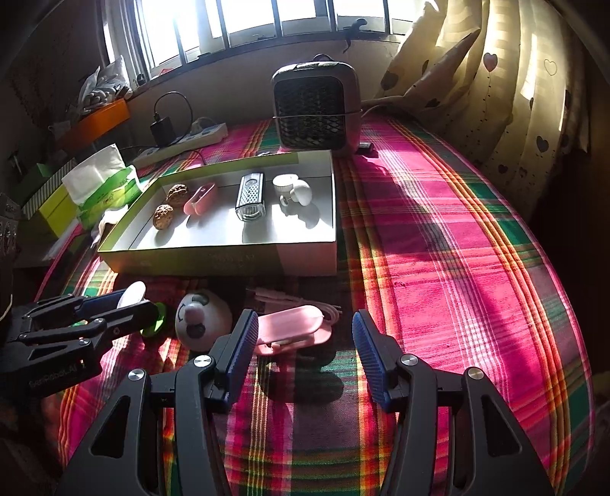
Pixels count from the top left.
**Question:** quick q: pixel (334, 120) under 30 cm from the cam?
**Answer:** yep

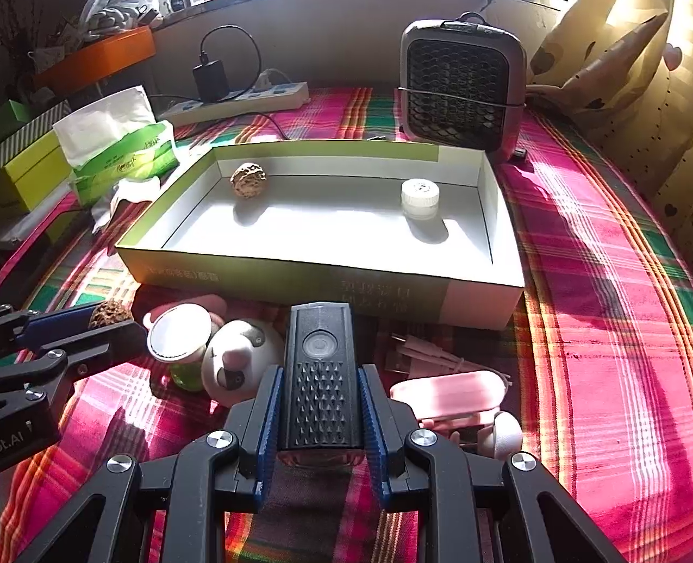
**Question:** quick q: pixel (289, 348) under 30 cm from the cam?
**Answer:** yep

